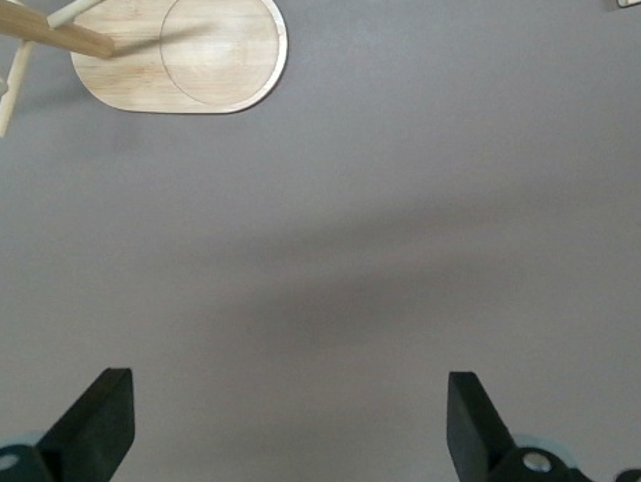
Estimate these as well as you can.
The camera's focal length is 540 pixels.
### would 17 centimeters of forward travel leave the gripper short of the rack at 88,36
Yes.

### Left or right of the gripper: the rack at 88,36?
Should be left.

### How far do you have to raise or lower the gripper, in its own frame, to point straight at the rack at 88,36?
Shift 16.3 centimeters up.

